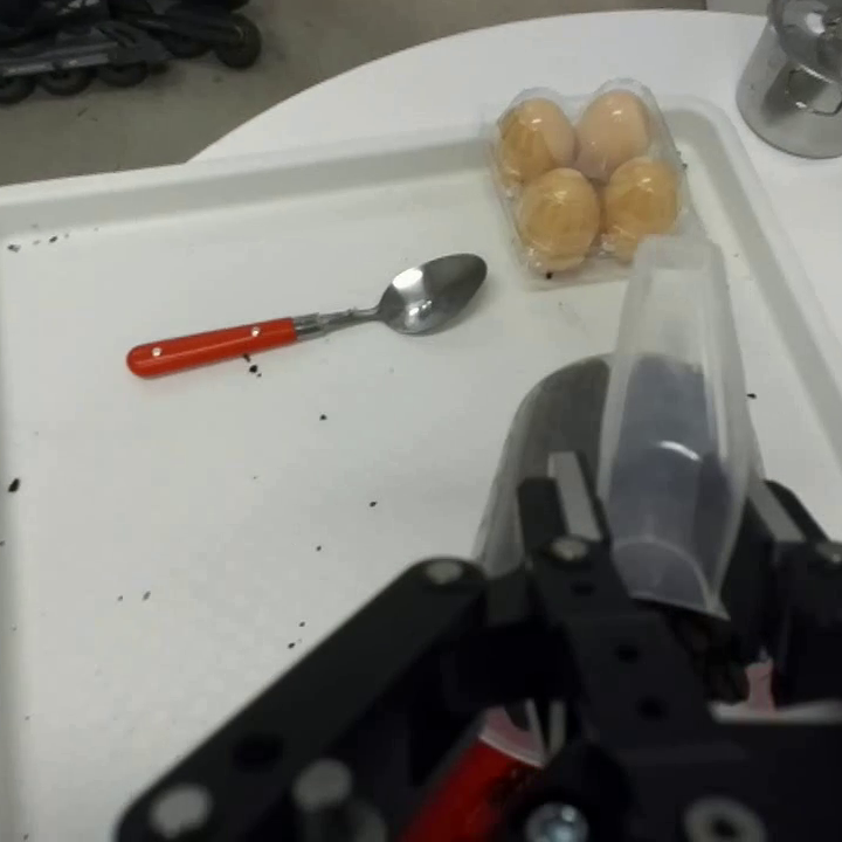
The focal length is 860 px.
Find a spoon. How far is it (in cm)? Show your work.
Position in the image: (229, 344)
Edges: (157, 377), (484, 281)
Apparent span = sqrt((484 - 157)^2 + (377 - 281)^2) = 341 px
Real span ≈ 17.9 cm
Distance = focal length * real span / apparent span = 860 * 17.9 / 341 = 45.1 cm
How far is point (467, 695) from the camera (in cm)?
11.7
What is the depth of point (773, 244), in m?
0.49
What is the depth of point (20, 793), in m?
0.36
